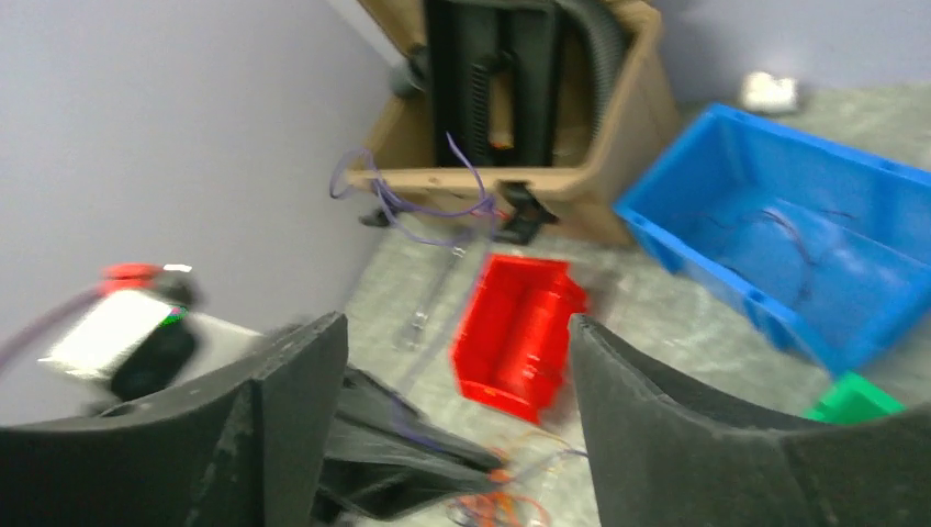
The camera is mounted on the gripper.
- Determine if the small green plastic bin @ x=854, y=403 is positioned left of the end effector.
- No.
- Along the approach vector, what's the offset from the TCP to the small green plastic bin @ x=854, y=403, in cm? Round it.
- Approx. 6 cm.
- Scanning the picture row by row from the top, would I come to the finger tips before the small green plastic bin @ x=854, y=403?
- Yes.
